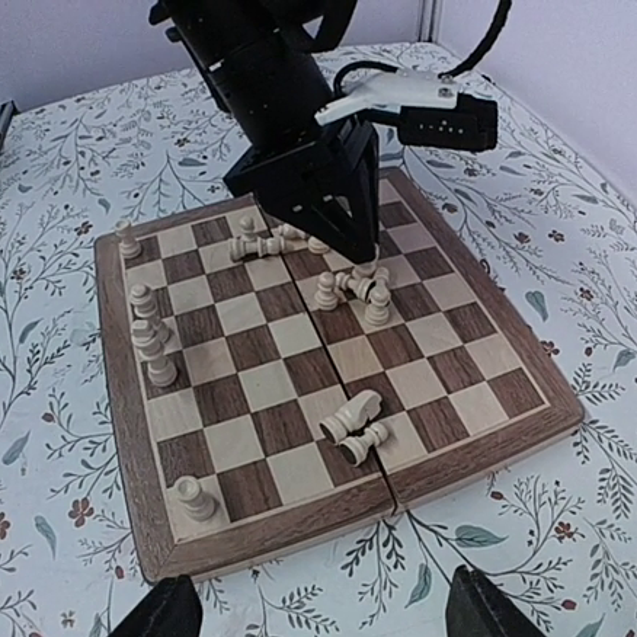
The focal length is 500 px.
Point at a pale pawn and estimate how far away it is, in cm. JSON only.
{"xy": [351, 418], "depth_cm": 27.5}
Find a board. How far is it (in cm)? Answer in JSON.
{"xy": [467, 384], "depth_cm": 30.3}
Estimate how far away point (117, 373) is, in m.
0.31
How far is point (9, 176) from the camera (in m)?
0.50
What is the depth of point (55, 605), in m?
0.24
